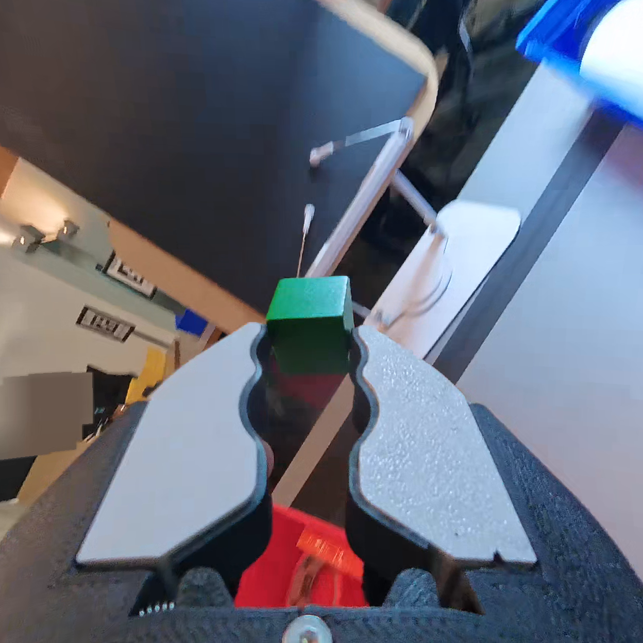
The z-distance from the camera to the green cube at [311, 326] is 13.2cm.
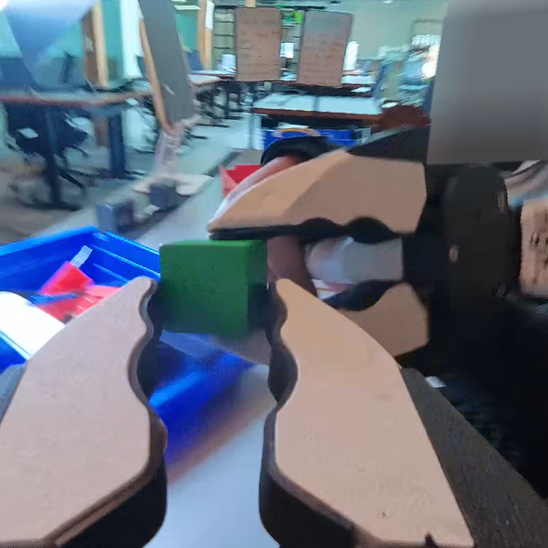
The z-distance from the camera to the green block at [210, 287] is 12.5cm.
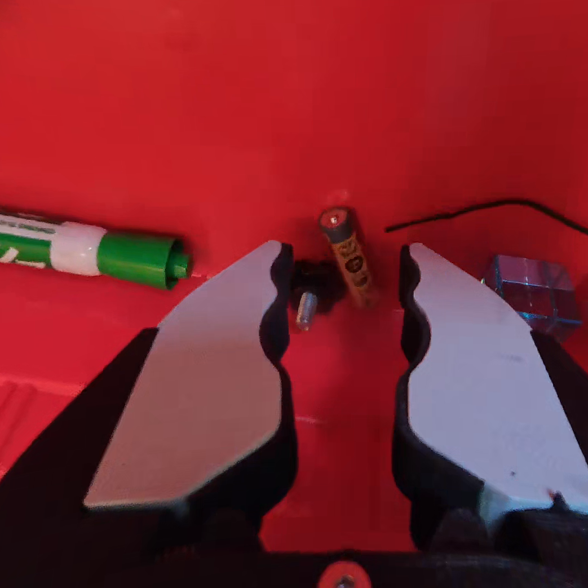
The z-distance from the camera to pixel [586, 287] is 14.1cm.
